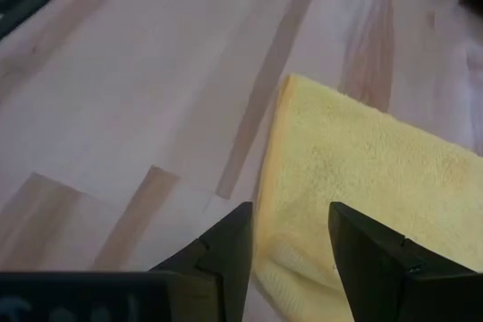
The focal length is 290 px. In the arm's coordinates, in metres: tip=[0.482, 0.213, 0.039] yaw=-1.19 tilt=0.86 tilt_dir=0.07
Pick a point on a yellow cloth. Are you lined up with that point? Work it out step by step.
Yellow cloth: pixel (349, 156)
Where the gripper would land if lowered straight down: (251, 237)
Error right in the image ≈ 0.067 m
Error up in the image ≈ 0.057 m
Image right, in the arm's axes = (cos(yaw), sin(yaw)) = (cos(-1.19), sin(-1.19)) = (0.372, -0.928)
Image up, in the arm's axes = (-sin(yaw), cos(yaw)) = (0.928, 0.372)
Move = error right · image right + error up · image up = 0.067 · (0.372, -0.928) + 0.057 · (0.928, 0.372) = (0.078, -0.041) m
New position = tip + move = (0.482, 0.213) + (0.078, -0.041) = (0.560, 0.172) m
Distance to move = √(0.078² + (-0.041)²) = 0.088 m
Lined up (within 0.02 m)? 0.088 ≥ 0.02, so no
